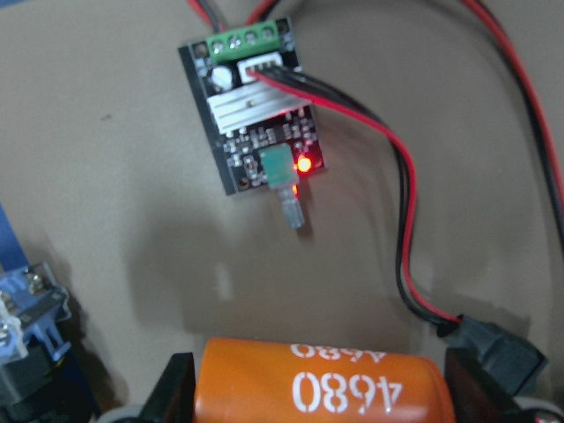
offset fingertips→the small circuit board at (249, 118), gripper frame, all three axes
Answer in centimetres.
2.3 cm left, 9.0 cm up and 2.3 cm back
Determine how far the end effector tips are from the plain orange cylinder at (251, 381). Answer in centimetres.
5.3 cm
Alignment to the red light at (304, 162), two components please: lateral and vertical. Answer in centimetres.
0.6 cm left and 7.7 cm up
